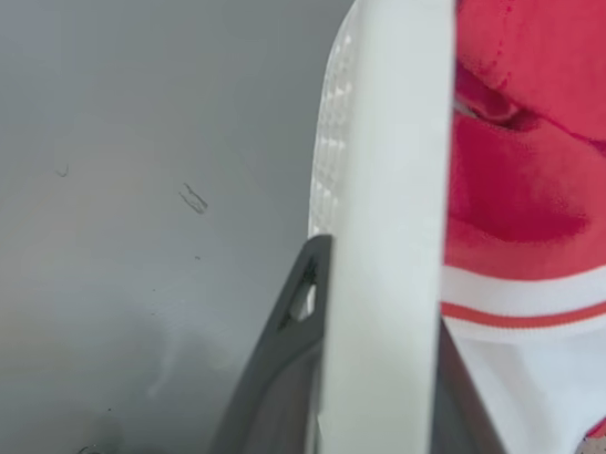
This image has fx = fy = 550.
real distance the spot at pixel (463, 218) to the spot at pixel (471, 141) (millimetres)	17
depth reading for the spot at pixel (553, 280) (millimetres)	113
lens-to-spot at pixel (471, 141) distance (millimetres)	119
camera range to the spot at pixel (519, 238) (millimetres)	115
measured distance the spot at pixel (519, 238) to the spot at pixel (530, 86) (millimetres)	33
